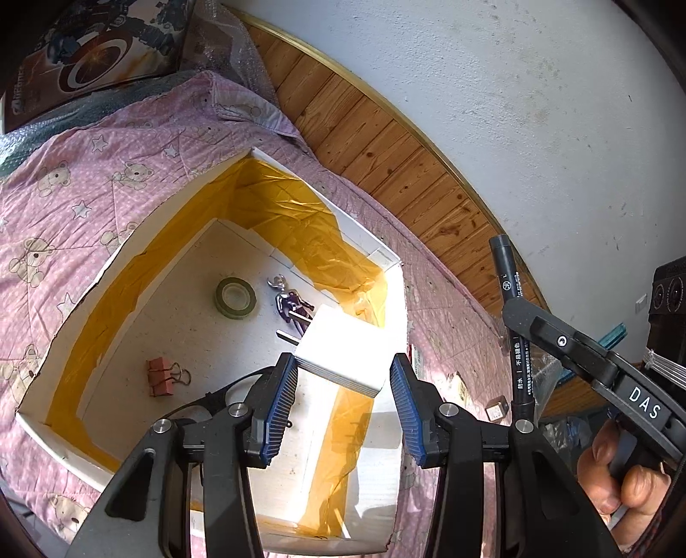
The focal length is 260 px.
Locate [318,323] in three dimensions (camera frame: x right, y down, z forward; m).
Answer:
(-0.011, 0.015, 0.121)

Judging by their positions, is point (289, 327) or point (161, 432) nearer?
point (161, 432)

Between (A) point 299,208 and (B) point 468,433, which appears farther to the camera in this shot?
(A) point 299,208

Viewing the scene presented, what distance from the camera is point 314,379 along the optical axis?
29.3 centimetres

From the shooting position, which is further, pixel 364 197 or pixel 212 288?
pixel 364 197

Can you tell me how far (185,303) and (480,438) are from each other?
0.27m

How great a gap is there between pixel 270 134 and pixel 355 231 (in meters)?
0.41

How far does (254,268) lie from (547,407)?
76.22 inches

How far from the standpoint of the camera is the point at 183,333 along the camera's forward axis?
0.722ft

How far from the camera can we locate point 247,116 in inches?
18.61

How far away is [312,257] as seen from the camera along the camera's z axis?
0.34m

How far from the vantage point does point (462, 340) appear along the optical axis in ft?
2.04

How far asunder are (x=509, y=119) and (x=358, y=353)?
0.67 m

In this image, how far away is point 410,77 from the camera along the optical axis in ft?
1.44

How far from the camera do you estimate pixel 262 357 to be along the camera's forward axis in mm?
265

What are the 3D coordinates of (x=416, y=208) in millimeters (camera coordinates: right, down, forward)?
(195, -218, 657)

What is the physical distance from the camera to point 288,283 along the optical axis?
0.34 metres
